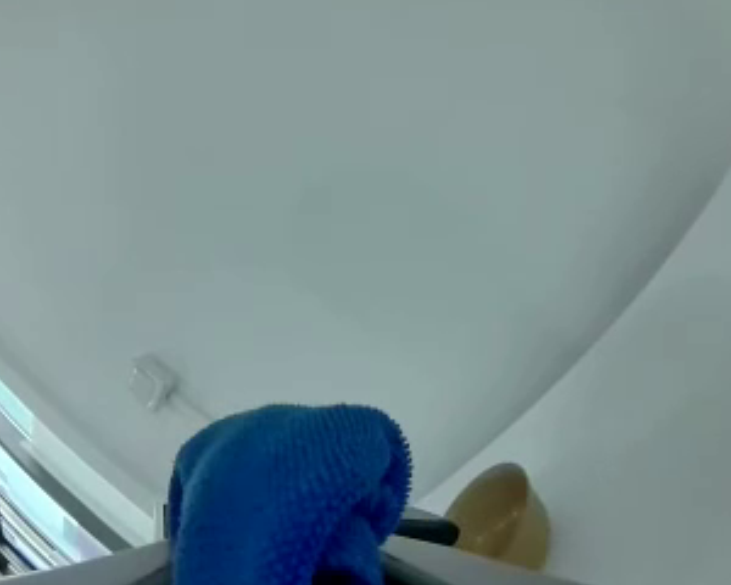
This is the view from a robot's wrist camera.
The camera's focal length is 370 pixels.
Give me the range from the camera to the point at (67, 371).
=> 65.3 cm.
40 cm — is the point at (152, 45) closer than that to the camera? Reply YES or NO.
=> NO.
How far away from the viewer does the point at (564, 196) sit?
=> 44.5 cm.
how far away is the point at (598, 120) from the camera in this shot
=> 42.0 cm.
